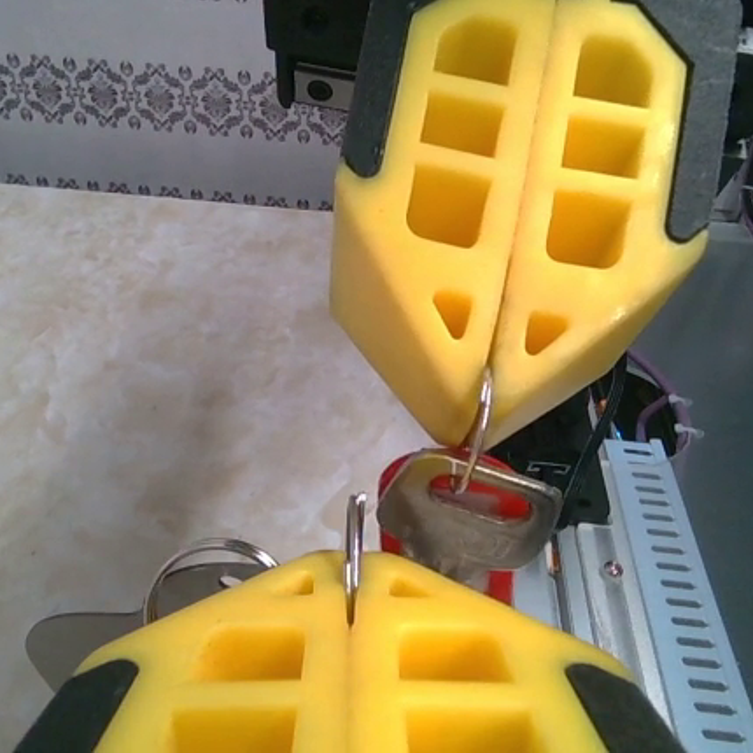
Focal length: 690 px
If the wrist turned the camera away from the silver key seen at 60,648, would it be turning left or right?
Answer:
right
From the camera's view, which side of the silver key seen at 60,648 faces away from the red-headed key seen at 471,517, right or left, so a sideways reach there won't hit the red-headed key seen at 471,517?
Answer:
left
Judging sizes from this photo as if everything were the same distance away, would you overestimate or underestimate the size of the red-headed key seen at 471,517 relative to the silver key seen at 60,648?
Answer:
overestimate
Plotting raw top-origin pixel (x, y) centers on a standard y-up chart, which point sits nearer the chart's bottom, the silver key seen at 60,648 or the red-headed key seen at 471,517?
Answer:
the red-headed key
